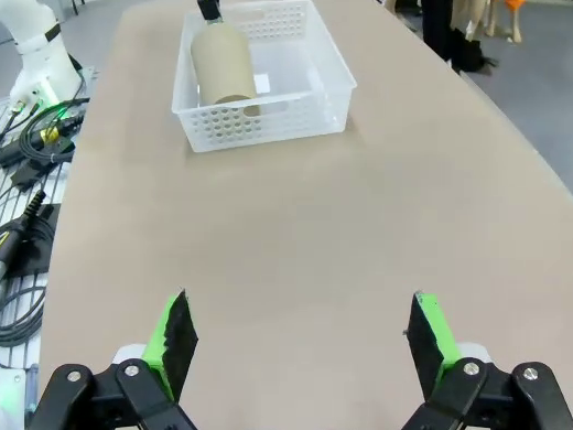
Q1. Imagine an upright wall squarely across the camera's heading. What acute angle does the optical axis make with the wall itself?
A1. around 39°

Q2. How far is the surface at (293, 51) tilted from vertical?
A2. around 88°

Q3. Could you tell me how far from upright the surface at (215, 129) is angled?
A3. around 9°

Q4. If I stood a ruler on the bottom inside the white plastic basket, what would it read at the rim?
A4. around 3 in

